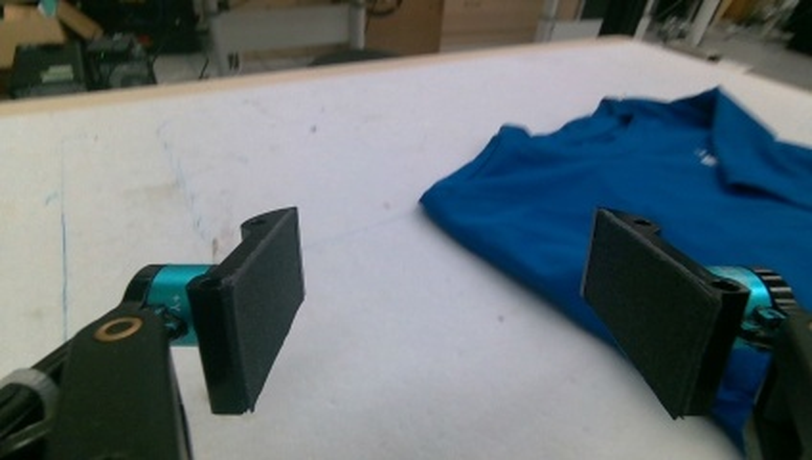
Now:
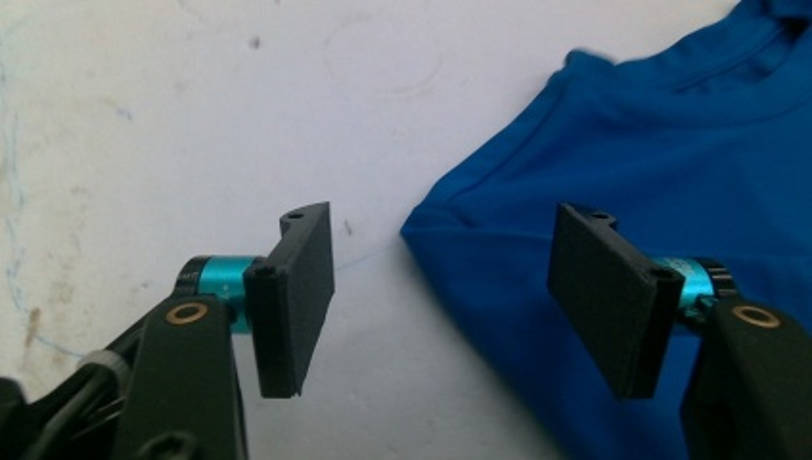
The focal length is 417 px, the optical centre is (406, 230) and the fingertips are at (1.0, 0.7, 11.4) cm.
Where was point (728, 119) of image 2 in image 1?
[595, 157]
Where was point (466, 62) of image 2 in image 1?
[441, 135]
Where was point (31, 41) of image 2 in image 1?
[177, 128]
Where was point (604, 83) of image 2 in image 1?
[524, 139]
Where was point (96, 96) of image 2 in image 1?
[223, 152]
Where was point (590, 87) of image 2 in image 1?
[515, 140]
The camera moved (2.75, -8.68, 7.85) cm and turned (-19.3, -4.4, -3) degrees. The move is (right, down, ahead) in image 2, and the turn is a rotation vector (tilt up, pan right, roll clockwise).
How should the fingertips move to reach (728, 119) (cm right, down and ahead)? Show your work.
Match in image 1: (595, 157)
Lens distortion: small
With the camera's turn undone = (595, 157) rotated by (19.3, 4.4, 3) degrees = (671, 3)
Shift in y = 3 - 119 = -116 px
Pixels from centre = 3 - 230 = -227 px
Depth = (focal length * move down - pixels from centre * move ahead) / shift = (417 * (-8.68) - (-227) * 7.85) / (-116) = (-3619.56 - (-1781.95)) / (-116) = -1837.61 / (-116) = 15.8 cm
Right of the camera = (x - centre x) * depth / focal length = (728 - 406) * 15.8 / 417 = 12.2 cm
Down from the camera = (y - centre y) * depth / focal length = (119 - 230) * 15.8 / 417 = -4.2 cm
From the fingertips = (right, down, depth) - fingertips = (12.2, -4.2, 15.8) - (1.0, 0.7, 11.4) = (11.2, -4.9, 4.4) cm
If I closed now, would that point be between the fingertips? no
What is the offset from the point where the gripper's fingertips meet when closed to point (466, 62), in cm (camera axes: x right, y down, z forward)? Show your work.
Match in image 1: (441, 135)
Lens distortion: small
With the camera's turn undone = (441, 135) rotated by (19.3, 4.4, 3) degrees = (492, -31)
Shift in y = -31 - 62 = -93 px
Pixels from centre = -31 - 230 = -261 px
Depth = (focal length * move down - pixels from centre * move ahead) / shift = (417 * (-8.68) - (-261) * 7.85) / (-93) = (-3619.56 - (-2048.85)) / (-93) = -1570.71 / (-93) = 16.9 cm
Right of the camera = (x - centre x) * depth / focal length = (466 - 406) * 16.9 / 417 = 2.4 cm
Down from the camera = (y - centre y) * depth / focal length = (62 - 230) * 16.9 / 417 = -6.8 cm
From the fingertips = (right, down, depth) - fingertips = (2.4, -6.8, 16.9) - (1.0, 0.7, 11.4) = (1.4, -7.5, 5.5) cm
If I closed now, would that point be between the fingertips? no
